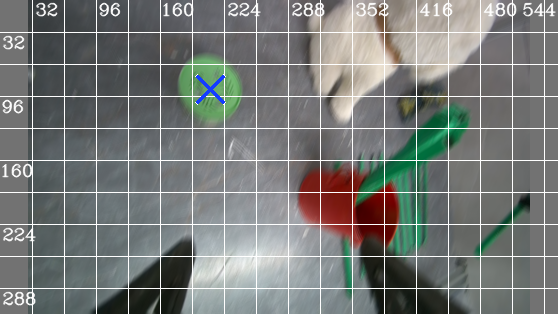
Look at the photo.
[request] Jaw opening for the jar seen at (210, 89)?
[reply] The jar seen at (210, 89) is approximately 70 mm in width.
